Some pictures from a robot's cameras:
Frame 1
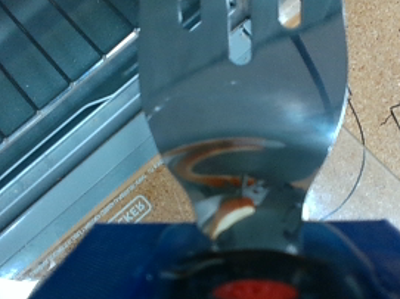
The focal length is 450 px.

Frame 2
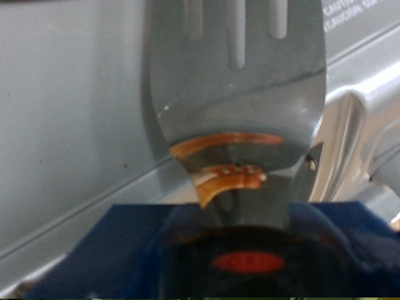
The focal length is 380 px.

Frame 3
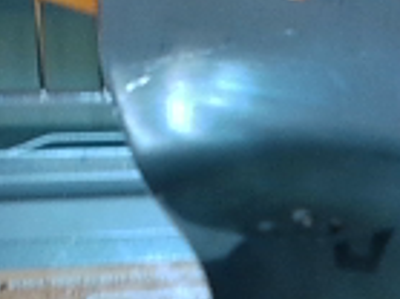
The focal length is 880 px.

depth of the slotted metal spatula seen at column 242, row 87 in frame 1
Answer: Around 0.10 m.
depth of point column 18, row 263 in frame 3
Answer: Around 0.30 m.
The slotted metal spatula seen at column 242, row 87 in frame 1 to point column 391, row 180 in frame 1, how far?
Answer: Around 0.24 m.
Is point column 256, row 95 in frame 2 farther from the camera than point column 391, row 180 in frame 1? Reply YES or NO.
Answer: NO.
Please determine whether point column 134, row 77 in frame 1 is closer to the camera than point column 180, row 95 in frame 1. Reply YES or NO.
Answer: NO.
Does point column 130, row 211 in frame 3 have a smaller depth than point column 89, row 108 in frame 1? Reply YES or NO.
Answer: NO.
